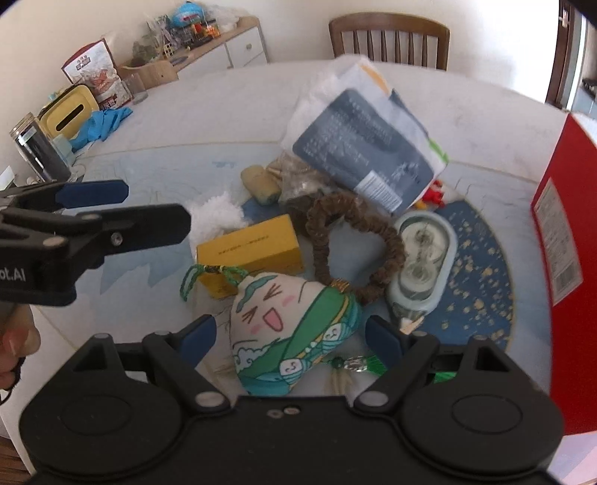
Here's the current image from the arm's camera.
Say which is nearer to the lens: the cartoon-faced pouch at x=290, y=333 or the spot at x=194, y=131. The cartoon-faced pouch at x=290, y=333
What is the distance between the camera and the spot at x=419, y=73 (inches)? 13.6 in
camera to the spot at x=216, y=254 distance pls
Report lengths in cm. 17.4 cm
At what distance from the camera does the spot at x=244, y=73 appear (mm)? 433 mm
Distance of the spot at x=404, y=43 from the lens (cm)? 69.6 cm
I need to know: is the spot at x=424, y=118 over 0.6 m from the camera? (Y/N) N
